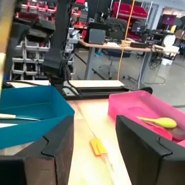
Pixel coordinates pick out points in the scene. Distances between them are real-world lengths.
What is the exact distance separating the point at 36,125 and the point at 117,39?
8.564 ft

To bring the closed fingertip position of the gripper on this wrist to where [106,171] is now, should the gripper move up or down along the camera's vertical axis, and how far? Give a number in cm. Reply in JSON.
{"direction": "down", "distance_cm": 15.5}

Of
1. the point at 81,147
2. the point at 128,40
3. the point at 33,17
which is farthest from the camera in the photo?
the point at 128,40

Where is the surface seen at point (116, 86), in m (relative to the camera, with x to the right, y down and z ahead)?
(0.111, -0.028, 0.808)

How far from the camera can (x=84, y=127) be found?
50.5cm

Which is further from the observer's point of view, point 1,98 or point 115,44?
point 115,44

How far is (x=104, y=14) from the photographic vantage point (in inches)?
175.62

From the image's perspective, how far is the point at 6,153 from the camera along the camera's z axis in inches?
14.36

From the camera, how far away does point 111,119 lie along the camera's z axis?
1.868ft

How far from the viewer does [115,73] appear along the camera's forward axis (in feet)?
11.76

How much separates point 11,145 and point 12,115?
4.36 inches

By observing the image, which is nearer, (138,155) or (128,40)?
(138,155)

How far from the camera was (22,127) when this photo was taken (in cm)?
37.4

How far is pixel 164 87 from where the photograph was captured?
136.37 inches

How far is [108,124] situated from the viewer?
54.2cm

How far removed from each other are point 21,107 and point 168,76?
413.1 centimetres

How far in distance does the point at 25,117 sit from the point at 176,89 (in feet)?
11.64

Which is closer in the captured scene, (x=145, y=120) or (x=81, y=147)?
(x=81, y=147)

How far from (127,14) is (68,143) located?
15.744 feet

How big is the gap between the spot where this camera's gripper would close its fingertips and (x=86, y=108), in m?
0.50

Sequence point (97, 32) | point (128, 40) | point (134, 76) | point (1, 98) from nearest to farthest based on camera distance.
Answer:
point (1, 98) < point (97, 32) < point (128, 40) < point (134, 76)

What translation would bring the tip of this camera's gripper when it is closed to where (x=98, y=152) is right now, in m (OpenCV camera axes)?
(0.014, 0.130, 0.307)

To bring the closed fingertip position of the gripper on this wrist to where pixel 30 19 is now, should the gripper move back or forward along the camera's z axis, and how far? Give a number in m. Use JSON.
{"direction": "forward", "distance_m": 0.147}

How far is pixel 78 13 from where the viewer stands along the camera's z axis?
2.24m

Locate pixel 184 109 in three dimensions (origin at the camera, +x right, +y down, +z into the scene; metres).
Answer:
(1.464, 0.276, 2.783)

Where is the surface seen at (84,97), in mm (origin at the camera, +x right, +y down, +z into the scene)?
(-35, 21, 657)

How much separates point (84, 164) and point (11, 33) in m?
0.31
